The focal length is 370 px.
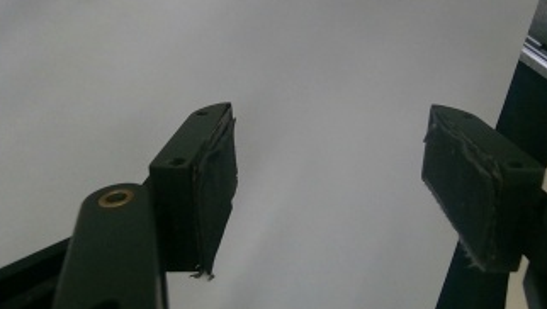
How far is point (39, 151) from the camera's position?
18.6 centimetres

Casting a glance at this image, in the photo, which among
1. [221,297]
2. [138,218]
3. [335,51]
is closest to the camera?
[138,218]

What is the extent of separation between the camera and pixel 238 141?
0.20 metres

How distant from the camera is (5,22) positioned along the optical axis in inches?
8.07

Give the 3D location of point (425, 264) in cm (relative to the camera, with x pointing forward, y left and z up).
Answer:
(20.0, -8.5, -6.1)

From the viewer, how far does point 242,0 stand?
239mm

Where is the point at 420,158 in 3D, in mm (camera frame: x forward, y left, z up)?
(223, -92, -3)

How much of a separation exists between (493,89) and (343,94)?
0.12 meters

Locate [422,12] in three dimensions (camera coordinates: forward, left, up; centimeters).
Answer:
(26.7, -11.4, 10.8)

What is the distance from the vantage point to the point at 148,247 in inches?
2.56

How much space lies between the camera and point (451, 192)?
0.09 m

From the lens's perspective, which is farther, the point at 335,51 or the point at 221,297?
the point at 335,51

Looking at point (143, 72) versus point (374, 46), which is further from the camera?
point (374, 46)

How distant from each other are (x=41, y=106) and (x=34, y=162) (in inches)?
1.16

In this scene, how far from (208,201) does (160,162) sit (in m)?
0.01

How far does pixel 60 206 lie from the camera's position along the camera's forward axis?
0.587 feet

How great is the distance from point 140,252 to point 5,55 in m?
0.19

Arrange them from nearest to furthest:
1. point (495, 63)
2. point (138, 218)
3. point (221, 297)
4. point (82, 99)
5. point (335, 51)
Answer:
1. point (138, 218)
2. point (221, 297)
3. point (82, 99)
4. point (335, 51)
5. point (495, 63)

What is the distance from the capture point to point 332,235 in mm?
196

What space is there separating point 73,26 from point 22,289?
18.3 cm

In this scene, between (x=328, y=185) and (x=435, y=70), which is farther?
(x=435, y=70)

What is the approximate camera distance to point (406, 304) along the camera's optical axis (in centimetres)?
19.1

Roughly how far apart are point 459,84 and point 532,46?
1.14 meters
